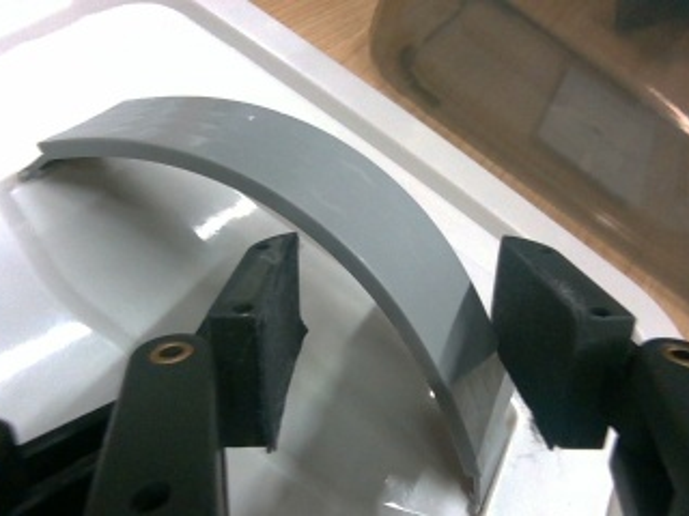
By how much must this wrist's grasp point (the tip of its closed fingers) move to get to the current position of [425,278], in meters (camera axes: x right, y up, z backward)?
(0.002, 0.004, 0.029)

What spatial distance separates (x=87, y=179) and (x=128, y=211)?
0.01 metres

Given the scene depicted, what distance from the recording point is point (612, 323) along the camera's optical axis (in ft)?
0.21

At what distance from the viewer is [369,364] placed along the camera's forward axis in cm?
12.1

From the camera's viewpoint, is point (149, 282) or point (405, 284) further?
point (149, 282)

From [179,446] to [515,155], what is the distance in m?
0.17

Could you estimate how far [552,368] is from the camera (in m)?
0.07

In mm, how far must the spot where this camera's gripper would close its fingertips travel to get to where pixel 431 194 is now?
56

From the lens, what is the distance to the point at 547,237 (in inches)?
6.45

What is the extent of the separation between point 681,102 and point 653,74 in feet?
0.07

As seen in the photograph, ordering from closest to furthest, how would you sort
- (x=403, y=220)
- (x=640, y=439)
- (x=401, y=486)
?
(x=640, y=439), (x=403, y=220), (x=401, y=486)

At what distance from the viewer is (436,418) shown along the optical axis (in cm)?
12.0

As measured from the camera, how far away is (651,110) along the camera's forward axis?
0.776ft

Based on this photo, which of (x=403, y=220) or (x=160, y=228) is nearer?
(x=403, y=220)

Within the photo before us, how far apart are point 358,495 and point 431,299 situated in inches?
2.08

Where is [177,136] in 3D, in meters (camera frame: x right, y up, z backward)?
(-0.029, 0.021, -0.082)

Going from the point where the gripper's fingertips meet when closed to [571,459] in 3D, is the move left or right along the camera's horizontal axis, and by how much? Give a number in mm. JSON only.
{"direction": "right", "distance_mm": 50}

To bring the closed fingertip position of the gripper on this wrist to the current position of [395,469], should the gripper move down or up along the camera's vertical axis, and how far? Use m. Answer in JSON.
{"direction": "down", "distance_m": 0.043}

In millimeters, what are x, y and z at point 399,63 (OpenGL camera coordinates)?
(22, 78, -187)

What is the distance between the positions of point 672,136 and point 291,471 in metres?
0.24

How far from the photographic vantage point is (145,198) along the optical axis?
123mm

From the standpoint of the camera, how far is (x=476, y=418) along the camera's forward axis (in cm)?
8.0

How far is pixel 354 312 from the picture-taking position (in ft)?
0.42

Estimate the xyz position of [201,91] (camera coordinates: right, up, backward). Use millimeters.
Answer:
(-45, 52, -147)

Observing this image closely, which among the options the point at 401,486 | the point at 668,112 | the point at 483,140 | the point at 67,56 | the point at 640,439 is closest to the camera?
the point at 640,439

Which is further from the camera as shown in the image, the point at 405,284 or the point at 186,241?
the point at 186,241

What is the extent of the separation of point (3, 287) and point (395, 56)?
15.5 centimetres
